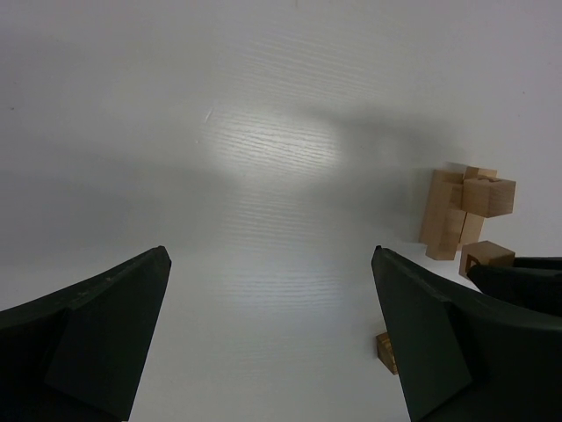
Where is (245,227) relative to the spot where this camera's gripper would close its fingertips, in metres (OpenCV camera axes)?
(-0.026, -0.005, 0.140)

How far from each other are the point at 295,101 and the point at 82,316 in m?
0.230

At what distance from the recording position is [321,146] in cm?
29.3

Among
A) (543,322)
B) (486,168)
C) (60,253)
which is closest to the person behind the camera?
(543,322)

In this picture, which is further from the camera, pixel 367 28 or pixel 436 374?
pixel 367 28

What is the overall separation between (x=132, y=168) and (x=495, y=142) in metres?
0.349

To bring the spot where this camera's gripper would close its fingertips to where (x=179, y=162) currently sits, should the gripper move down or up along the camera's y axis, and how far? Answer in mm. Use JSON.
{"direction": "up", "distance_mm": 56}

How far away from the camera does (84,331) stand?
0.286ft

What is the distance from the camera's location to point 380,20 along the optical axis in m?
0.283

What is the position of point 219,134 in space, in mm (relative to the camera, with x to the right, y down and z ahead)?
(-50, -59, 264)

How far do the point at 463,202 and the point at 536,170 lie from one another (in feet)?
0.449

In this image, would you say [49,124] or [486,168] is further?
[486,168]

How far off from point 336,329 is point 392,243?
0.337ft

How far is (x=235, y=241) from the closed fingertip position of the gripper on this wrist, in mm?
144

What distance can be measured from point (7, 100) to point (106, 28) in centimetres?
7.8

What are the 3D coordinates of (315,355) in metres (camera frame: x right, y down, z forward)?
(0.032, 0.145, 0.345)

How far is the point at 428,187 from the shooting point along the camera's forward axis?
34.0cm

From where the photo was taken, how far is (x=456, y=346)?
0.076 m

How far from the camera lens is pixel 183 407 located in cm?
31.2

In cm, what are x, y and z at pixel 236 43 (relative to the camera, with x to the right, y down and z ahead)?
(-3.5, -12.4, 25.2)

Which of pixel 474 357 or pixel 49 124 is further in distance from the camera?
pixel 49 124

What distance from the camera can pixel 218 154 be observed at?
0.877 ft

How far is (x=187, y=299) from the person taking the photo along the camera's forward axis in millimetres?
288

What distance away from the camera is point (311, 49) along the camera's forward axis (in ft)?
0.888

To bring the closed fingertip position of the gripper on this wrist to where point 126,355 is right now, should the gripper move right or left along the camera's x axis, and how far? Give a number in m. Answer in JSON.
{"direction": "left", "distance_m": 0.044}

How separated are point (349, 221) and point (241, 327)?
0.138 meters

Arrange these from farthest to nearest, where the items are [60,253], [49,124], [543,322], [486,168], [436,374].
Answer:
[486,168]
[60,253]
[49,124]
[436,374]
[543,322]
